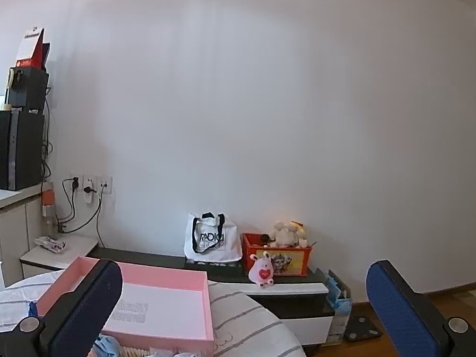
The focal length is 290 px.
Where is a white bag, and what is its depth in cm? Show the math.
Position in the image: (212, 240)
Endpoints: (185, 237), (239, 237)
Size in pixels = 239 - 185 = 54 px
Real size ≈ 27.8 cm
Depth = focal length × real size / size in pixels = 290 × 27.8 / 54 = 149.3 cm
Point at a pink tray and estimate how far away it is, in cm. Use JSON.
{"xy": [163, 302], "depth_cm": 53.7}
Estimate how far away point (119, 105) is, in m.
1.443
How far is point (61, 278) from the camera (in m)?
0.462
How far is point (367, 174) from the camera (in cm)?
169.7
